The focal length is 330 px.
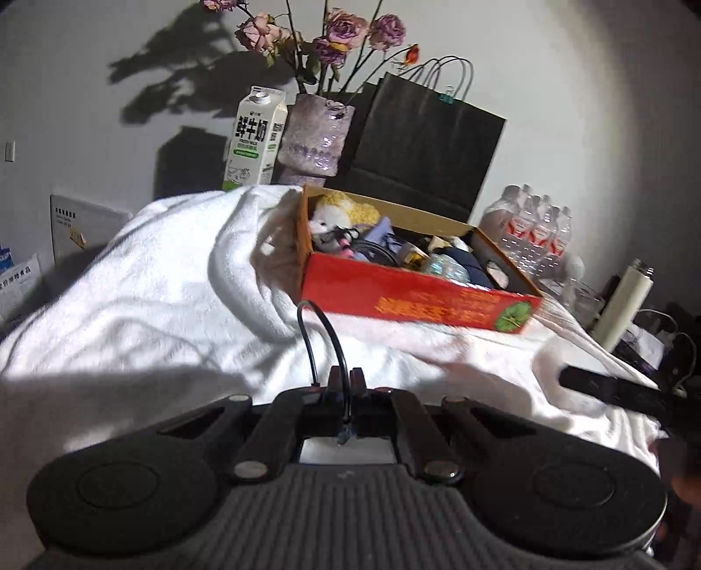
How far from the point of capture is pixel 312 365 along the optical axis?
23.6 cm

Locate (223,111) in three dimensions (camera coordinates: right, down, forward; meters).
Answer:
(-0.284, -0.417, 0.625)

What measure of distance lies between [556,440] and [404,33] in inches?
22.48

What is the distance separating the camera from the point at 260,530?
0.042 meters

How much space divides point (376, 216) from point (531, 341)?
288 mm

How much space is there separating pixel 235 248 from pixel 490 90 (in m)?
0.612

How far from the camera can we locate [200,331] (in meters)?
0.260

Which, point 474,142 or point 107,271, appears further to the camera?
point 474,142

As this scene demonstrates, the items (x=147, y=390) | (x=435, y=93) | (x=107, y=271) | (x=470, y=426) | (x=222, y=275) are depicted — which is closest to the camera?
(x=470, y=426)

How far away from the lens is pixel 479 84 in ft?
1.811

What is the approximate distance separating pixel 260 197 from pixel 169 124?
0.488 metres

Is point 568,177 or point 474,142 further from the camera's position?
point 568,177

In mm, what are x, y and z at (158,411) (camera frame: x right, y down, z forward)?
(-123, 76, 178)

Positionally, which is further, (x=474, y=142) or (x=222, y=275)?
(x=474, y=142)

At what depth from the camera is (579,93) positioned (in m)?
0.516

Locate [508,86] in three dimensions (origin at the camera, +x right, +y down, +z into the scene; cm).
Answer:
(34.9, -45.1, 54.3)

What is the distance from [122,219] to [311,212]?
0.660 m

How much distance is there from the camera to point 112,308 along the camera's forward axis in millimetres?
234

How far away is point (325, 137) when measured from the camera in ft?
1.775

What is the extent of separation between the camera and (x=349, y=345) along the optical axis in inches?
10.44

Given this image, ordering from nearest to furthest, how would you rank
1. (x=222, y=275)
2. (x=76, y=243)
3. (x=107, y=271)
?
1. (x=107, y=271)
2. (x=222, y=275)
3. (x=76, y=243)

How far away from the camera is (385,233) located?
0.464m

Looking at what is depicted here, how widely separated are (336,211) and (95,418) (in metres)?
0.365
